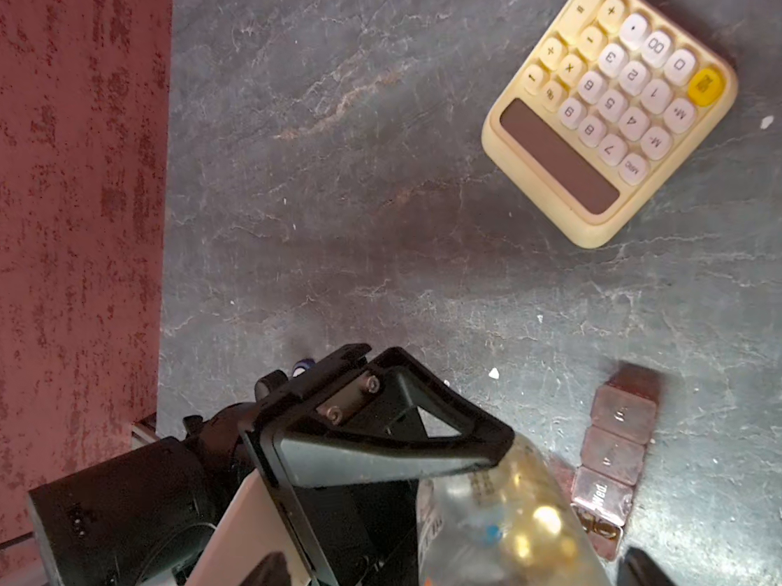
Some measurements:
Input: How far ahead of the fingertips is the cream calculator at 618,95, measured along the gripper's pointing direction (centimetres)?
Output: roughly 26.5 cm
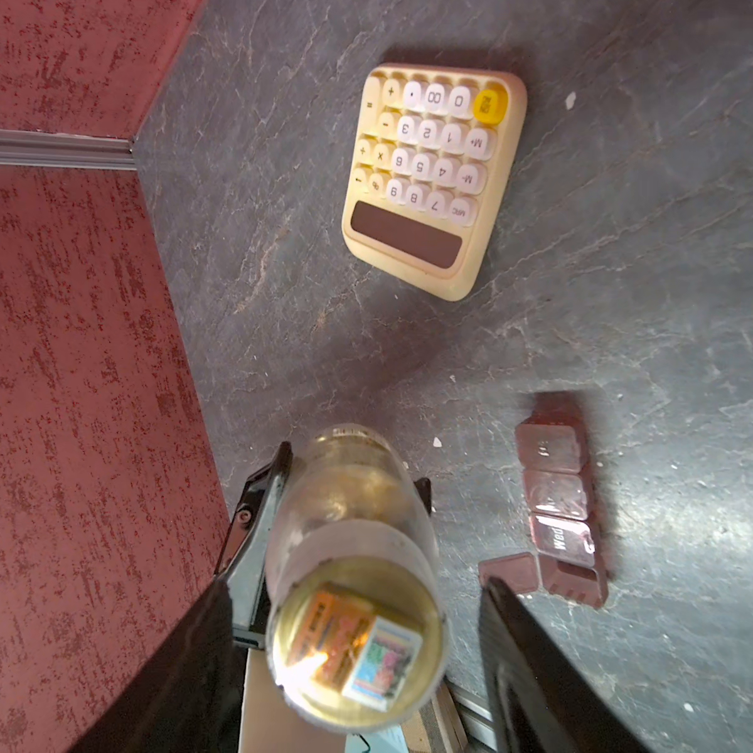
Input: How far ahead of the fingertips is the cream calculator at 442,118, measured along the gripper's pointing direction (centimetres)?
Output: roughly 24.8 cm
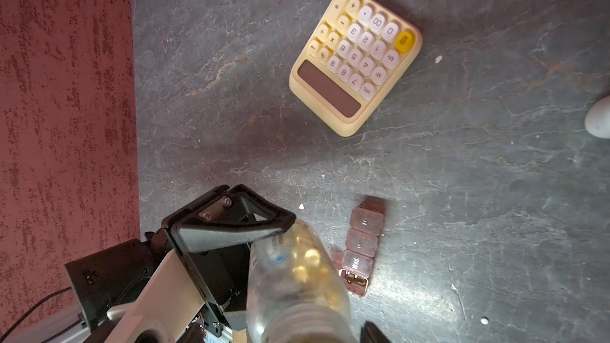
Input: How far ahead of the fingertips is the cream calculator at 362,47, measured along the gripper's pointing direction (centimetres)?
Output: roughly 26.7 cm
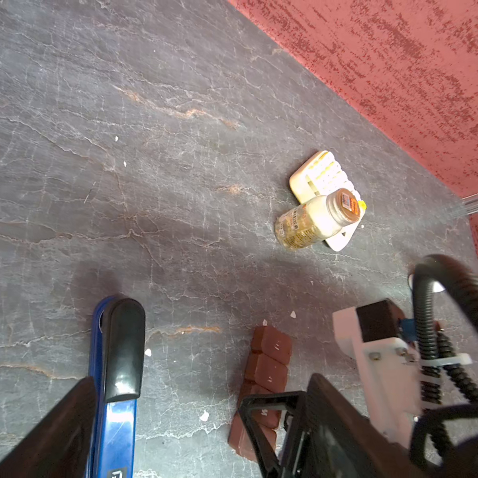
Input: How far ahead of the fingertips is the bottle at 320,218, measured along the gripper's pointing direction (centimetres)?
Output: roughly 22.6 cm
